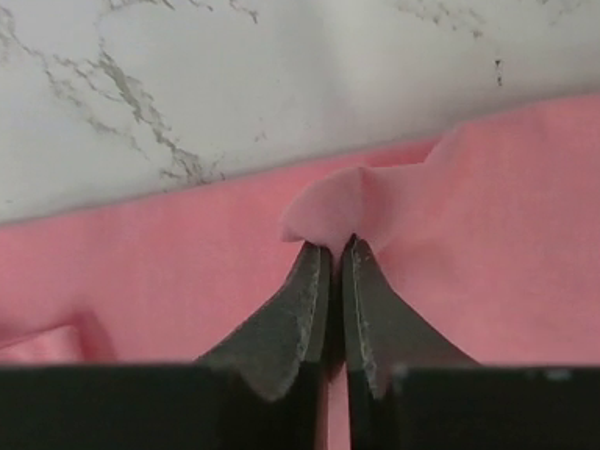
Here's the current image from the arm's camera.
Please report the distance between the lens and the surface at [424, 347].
about 8.4 centimetres
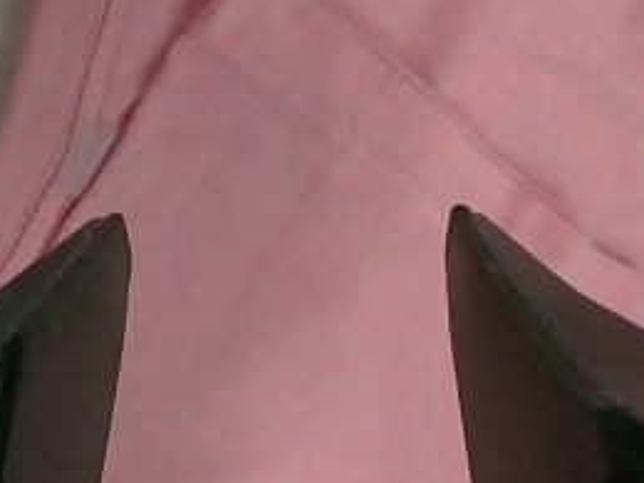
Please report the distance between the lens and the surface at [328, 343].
about 25.4 centimetres
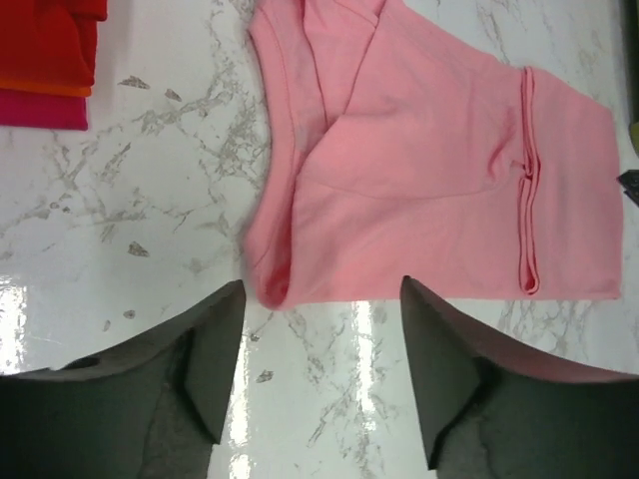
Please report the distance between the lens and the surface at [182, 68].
about 22.5 centimetres
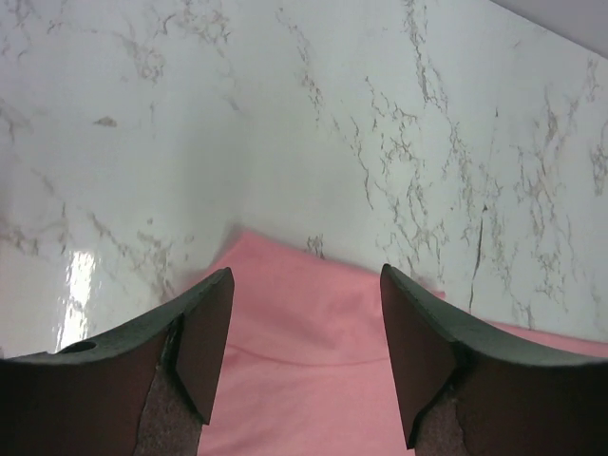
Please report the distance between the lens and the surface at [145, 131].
about 22.2 centimetres
